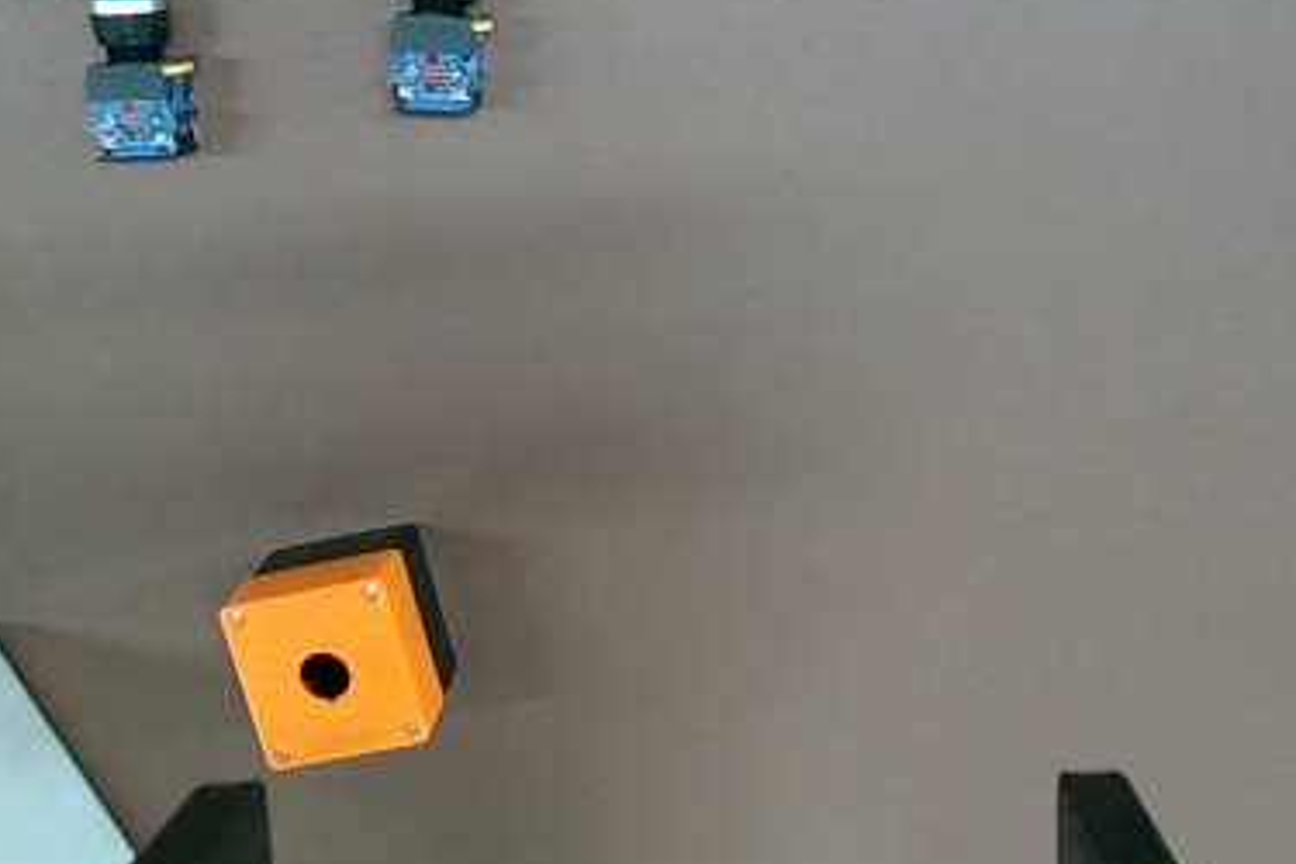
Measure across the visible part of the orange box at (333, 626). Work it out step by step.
Real span ≈ 9.5 cm
Edge pixels: (310, 545), (370, 750)
Span in pixels = √((370 - 310)² + (750 - 545)²) = 214 px
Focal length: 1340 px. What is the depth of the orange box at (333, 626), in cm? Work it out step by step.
Distance = focal length · real span / span in pixels = 1340 · 9.5 / 214 = 59.5 cm
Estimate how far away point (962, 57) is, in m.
0.570
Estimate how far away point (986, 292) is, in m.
0.593
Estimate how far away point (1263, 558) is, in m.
0.623
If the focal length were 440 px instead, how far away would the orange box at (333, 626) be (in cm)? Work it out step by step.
Distance = focal length · real span / span in pixels = 440 · 9.5 / 214 = 19.5 cm
